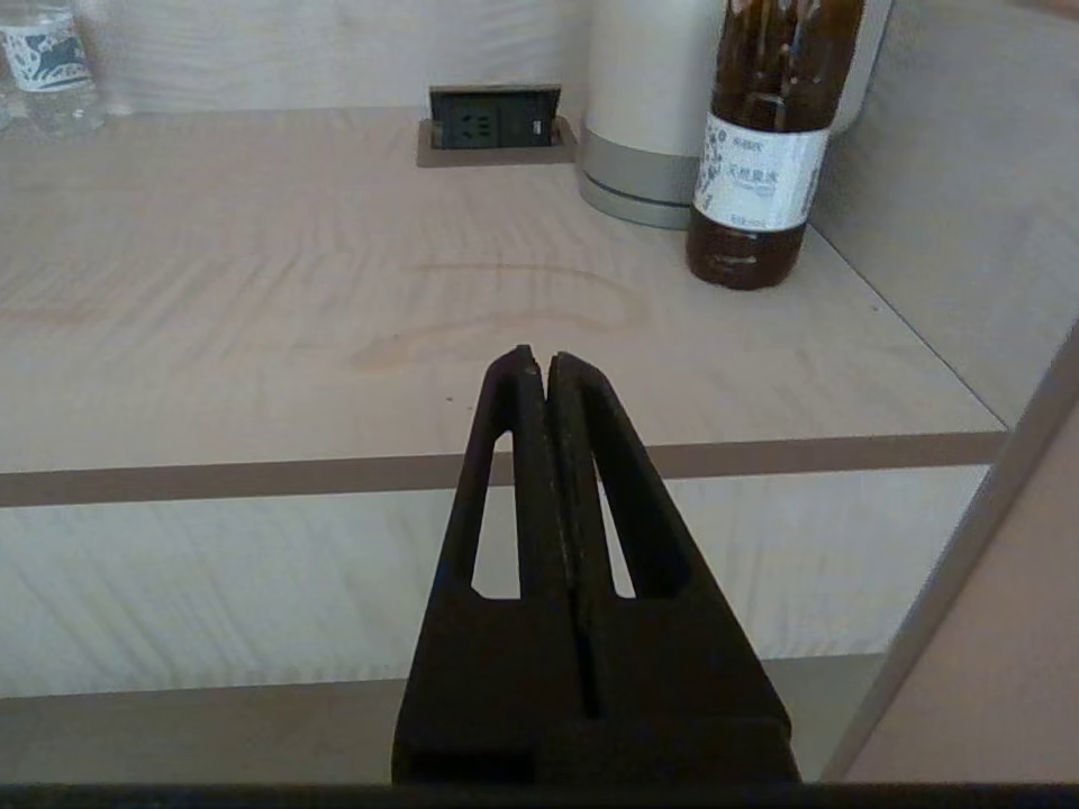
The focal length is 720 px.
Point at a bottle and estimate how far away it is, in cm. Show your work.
Position in the image: (787, 41)
Endpoints: (707, 125), (824, 150)
Apparent span = sqrt((824 - 707)^2 + (150 - 125)^2) = 120 px
True span: about 5.8 cm
Distance = focal length * true span / apparent span = 720 * 5.8 / 120 = 34.8 cm
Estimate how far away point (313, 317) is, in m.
0.393
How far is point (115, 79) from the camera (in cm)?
66.3
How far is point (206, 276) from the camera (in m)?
0.431
